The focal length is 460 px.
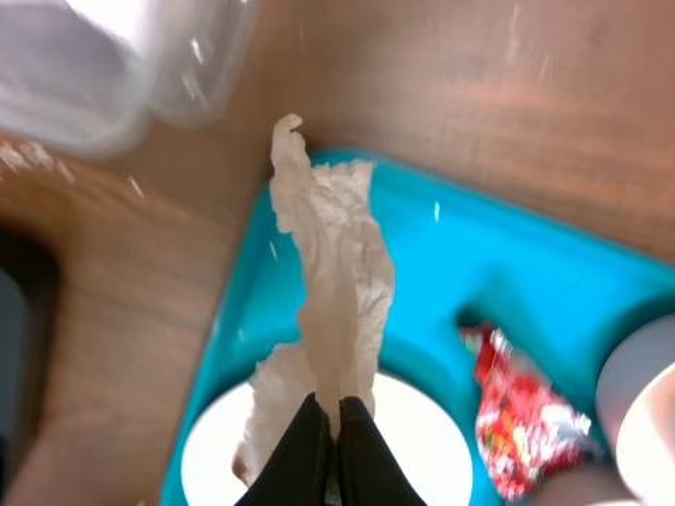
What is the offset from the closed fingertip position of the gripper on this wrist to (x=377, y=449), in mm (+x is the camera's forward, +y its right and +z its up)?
(-26, 7, 5)

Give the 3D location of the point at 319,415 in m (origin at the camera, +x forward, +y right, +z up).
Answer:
(0.081, -0.003, -0.029)

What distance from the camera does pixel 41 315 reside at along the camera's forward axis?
9.99 inches

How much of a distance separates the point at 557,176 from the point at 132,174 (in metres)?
0.226

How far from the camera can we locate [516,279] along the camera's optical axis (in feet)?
0.854

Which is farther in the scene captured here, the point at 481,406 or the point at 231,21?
the point at 481,406

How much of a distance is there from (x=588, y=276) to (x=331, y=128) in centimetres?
16.7

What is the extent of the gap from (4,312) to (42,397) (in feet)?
0.219

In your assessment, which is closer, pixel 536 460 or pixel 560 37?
pixel 560 37

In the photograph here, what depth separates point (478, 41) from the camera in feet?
0.719

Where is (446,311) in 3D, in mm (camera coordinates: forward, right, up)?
(268, 64, -34)

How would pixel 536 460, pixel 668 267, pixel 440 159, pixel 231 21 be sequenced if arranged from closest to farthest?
pixel 231 21
pixel 440 159
pixel 668 267
pixel 536 460

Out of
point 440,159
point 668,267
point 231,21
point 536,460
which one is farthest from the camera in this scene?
point 536,460

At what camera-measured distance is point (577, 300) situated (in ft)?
0.869

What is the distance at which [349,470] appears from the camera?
63 mm

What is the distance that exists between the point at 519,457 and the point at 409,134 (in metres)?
0.214

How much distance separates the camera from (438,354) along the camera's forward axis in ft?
0.914

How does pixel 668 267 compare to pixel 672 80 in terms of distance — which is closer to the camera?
pixel 672 80

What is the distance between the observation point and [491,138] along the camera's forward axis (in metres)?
0.235

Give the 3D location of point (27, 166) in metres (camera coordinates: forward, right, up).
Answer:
(0.241, -0.165, 0.046)

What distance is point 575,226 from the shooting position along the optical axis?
25.2 centimetres

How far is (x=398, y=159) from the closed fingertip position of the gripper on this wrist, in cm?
17.0

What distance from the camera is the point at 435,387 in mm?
287

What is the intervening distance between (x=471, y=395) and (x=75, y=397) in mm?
256

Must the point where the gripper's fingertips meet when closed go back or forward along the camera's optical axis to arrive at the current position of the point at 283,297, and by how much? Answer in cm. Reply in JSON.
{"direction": "forward", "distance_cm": 17.0}

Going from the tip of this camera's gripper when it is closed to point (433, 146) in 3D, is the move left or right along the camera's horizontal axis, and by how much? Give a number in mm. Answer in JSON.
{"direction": "right", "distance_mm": 51}

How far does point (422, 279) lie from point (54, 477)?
0.294m
